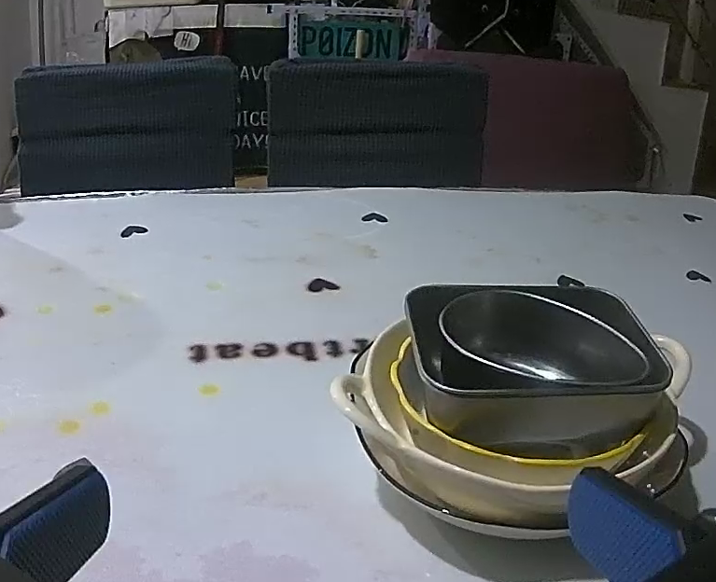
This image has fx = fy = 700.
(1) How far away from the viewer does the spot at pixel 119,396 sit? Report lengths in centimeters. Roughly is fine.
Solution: The spot at pixel 119,396 is at a depth of 45 cm.
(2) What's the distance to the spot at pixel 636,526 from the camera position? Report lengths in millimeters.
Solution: Looking through the camera, the spot at pixel 636,526 is about 104 mm away.
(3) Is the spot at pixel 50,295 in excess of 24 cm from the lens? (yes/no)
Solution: yes
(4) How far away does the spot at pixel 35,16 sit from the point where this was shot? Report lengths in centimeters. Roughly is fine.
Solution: The spot at pixel 35,16 lies at roughly 228 cm from the camera.
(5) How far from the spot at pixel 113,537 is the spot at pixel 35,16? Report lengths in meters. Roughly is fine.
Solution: From the spot at pixel 35,16 to the spot at pixel 113,537 it is 2.51 m.
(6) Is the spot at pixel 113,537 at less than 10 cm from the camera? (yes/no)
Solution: no
